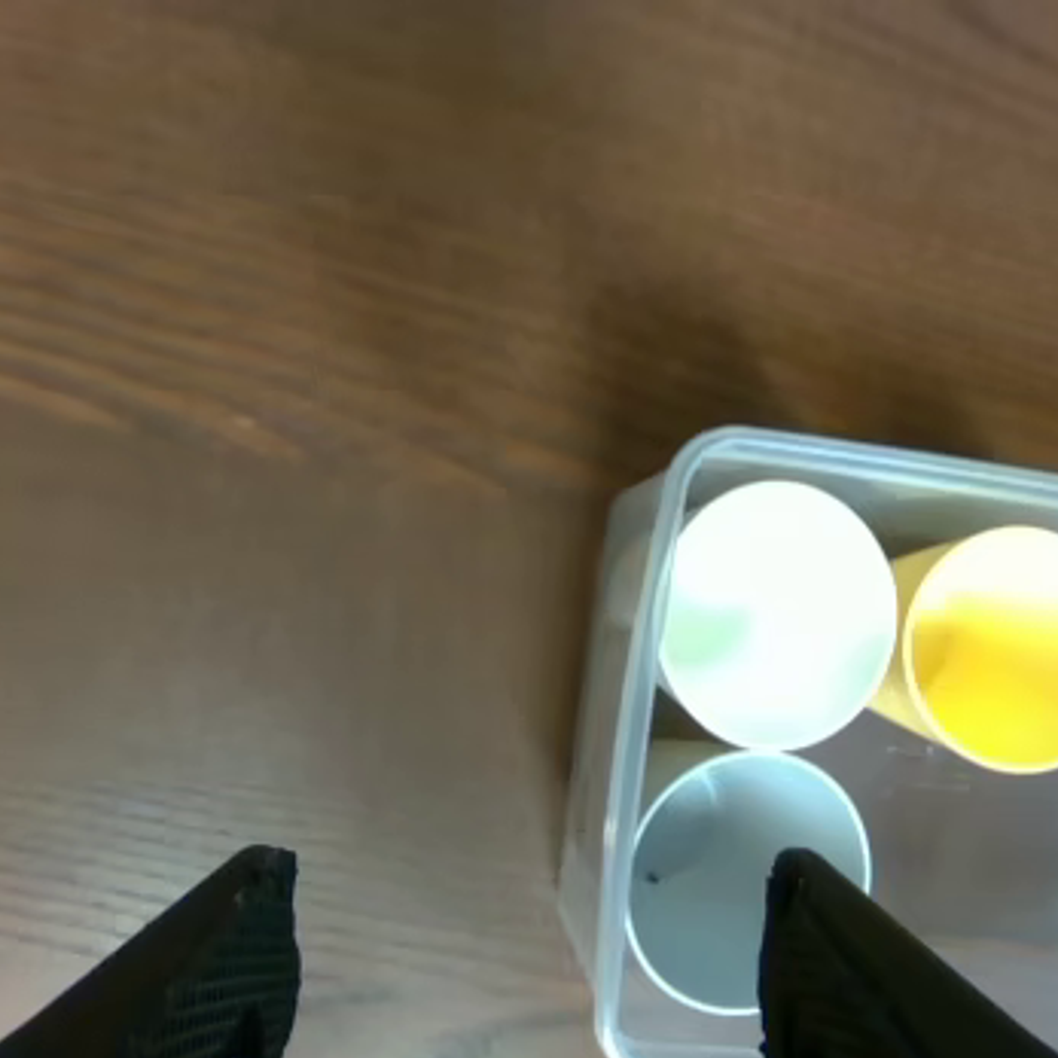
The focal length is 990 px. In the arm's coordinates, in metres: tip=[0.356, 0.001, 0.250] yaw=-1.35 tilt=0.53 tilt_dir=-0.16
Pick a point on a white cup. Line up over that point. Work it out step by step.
White cup: at (782, 623)
Spot straight below the gripper: (353, 666)
Offset right in the picture ≈ 0.123 m
Offset up in the picture ≈ 0.019 m
Picture right, in the arm's axes = (cos(yaw), sin(yaw)) = (cos(-1.35), sin(-1.35)) = (0.219, -0.976)
Picture up, in the arm's axes = (-sin(yaw), cos(yaw)) = (0.976, 0.219)
Move = offset right × picture right + offset up × picture up = 0.123 × (0.219, -0.976) + 0.019 × (0.976, 0.219) = (0.045, -0.116) m
Goal = tip + move = (0.356, 0.001) + (0.045, -0.116) = (0.401, -0.115) m
Distance to move = √(0.045² + (-0.116)²) = 0.124 m
Lined up before the move (within 0.02 m)? 0.124 ≥ 0.02, so no
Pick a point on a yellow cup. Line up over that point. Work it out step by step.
Yellow cup: at (1010, 675)
Spot straight below the gripper: (353, 666)
Offset right in the picture ≈ 0.217 m
Offset up in the picture ≈ 0.000 m
Picture right, in the arm's axes = (cos(yaw), sin(yaw)) = (cos(-1.35), sin(-1.35)) = (0.219, -0.976)
Picture up, in the arm's axes = (-sin(yaw), cos(yaw)) = (0.976, 0.219)
Move = offset right × picture right + offset up × picture up = 0.217 × (0.219, -0.976) + 0.000 × (0.976, 0.219) = (0.048, -0.212) m
Goal = tip + move = (0.356, 0.001) + (0.048, -0.212) = (0.404, -0.211) m
Distance to move = √(0.048² + (-0.212)²) = 0.217 m
Lined up before the move (within 0.02 m)? 0.217 ≥ 0.02, so no
